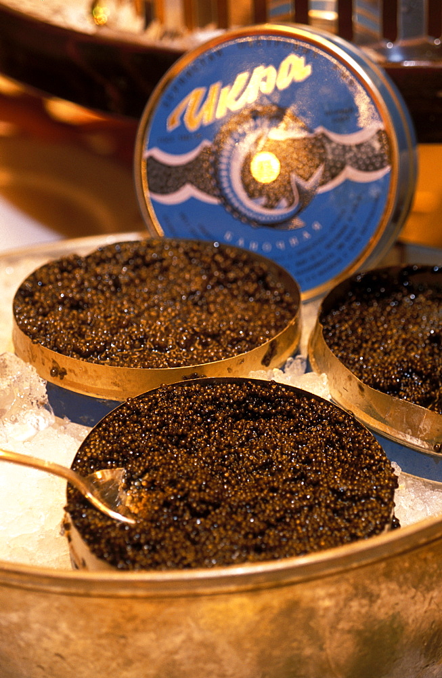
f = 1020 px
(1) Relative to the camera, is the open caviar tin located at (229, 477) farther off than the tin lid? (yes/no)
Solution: no
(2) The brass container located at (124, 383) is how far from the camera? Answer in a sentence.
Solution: The estimated depth of the brass container located at (124, 383) from the camera is 50.8 cm.
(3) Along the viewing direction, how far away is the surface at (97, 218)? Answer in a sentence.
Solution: The camera is separated from the surface at (97, 218) by 81.8 cm.
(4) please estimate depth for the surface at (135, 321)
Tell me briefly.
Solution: The surface at (135, 321) sits 55.4 cm from the camera.
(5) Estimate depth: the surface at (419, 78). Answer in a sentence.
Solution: The z-distance from the camera to the surface at (419, 78) is 65.0 cm.
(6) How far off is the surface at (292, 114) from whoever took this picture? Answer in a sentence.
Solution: In this image, the depth of the surface at (292, 114) is roughly 60.8 cm.
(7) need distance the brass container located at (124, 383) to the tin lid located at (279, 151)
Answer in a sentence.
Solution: The 3D distance between the brass container located at (124, 383) and the tin lid located at (279, 151) comes to 18.9 cm.
